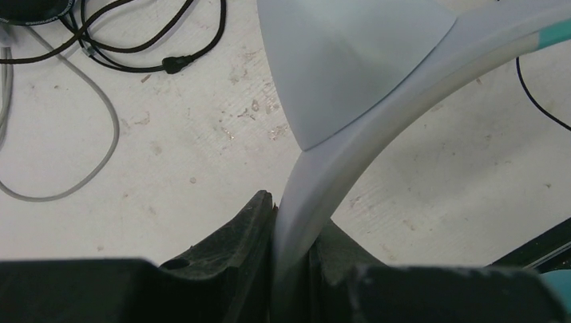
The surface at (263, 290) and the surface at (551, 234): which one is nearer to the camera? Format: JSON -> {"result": "surface at (263, 290)"}
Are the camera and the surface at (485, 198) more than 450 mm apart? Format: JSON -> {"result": false}
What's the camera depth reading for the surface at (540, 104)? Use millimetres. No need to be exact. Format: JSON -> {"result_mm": 292}
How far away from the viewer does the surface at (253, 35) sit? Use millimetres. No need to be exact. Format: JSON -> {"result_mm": 320}
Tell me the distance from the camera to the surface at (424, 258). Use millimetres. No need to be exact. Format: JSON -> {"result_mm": 335}
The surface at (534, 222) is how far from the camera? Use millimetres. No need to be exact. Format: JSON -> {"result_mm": 312}
